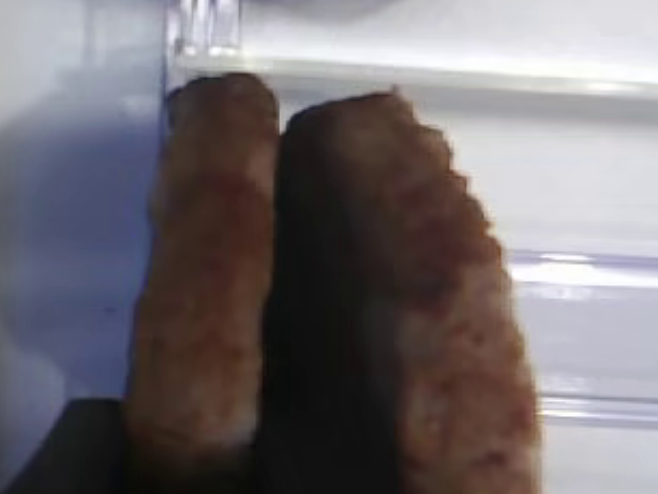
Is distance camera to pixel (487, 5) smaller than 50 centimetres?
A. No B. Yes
B
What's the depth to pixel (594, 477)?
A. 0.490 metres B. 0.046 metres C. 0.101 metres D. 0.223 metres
D
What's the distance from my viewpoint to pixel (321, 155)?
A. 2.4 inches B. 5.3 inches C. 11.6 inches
B
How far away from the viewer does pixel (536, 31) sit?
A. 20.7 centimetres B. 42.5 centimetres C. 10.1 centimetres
A
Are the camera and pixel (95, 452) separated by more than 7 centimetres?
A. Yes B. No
A
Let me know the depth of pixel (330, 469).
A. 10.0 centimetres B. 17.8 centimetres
A
